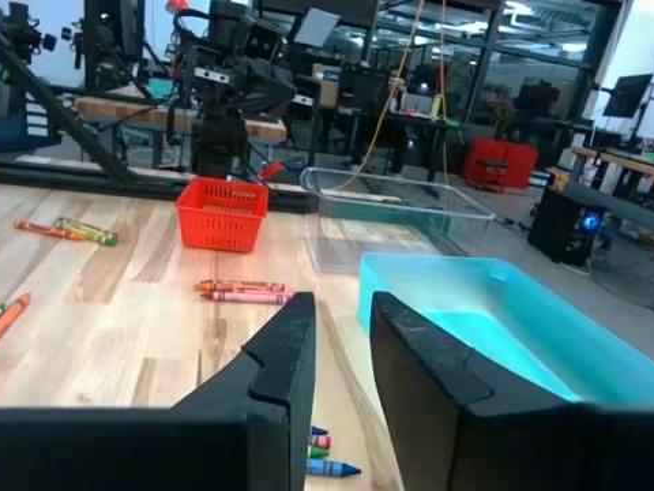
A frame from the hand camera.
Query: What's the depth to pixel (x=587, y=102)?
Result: The depth at pixel (x=587, y=102) is 4.54 metres.
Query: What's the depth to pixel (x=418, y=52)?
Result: The depth at pixel (x=418, y=52) is 4.20 metres.
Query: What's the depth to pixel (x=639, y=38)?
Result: The depth at pixel (x=639, y=38) is 4.25 metres.
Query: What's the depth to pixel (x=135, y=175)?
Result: The depth at pixel (x=135, y=175) is 0.67 metres.
